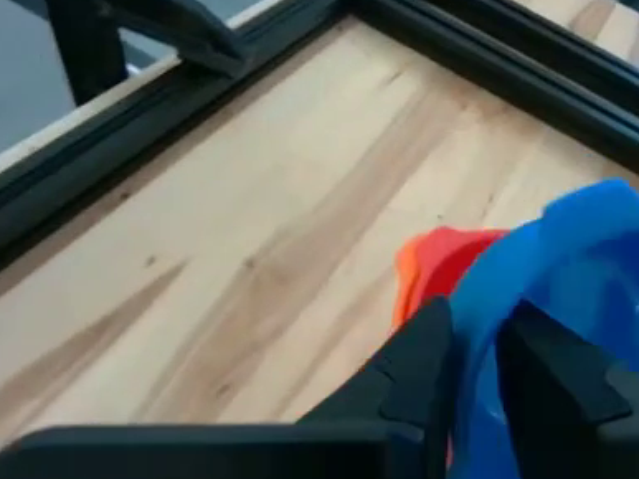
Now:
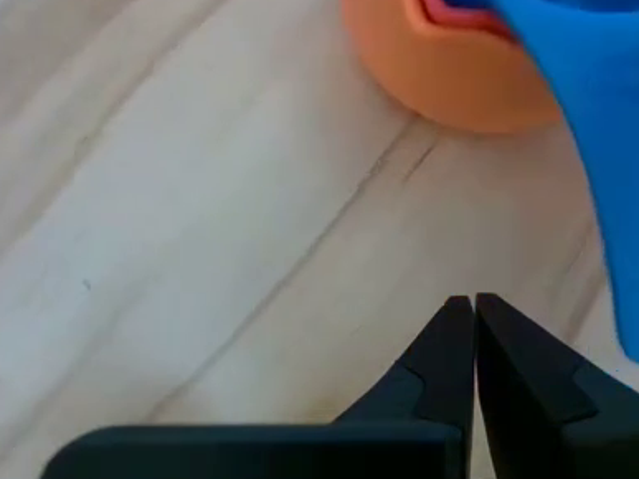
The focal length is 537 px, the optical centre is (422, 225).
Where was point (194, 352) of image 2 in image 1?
out of view
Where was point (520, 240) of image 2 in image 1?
out of view
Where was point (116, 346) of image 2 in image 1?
out of view
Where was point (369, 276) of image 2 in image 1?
out of view
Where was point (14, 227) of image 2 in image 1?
out of view
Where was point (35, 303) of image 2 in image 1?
out of view
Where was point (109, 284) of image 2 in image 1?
out of view
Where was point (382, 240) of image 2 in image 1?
out of view
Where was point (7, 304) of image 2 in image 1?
out of view
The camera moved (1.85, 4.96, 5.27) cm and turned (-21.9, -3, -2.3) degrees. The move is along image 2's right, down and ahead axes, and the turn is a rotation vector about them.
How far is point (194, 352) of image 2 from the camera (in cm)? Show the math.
In image 1: out of view, so can't triangulate
Estimated depth ≈ 12.6 cm
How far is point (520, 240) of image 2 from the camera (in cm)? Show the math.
In image 1: out of view, so can't triangulate
Estimated depth ≈ 15.2 cm
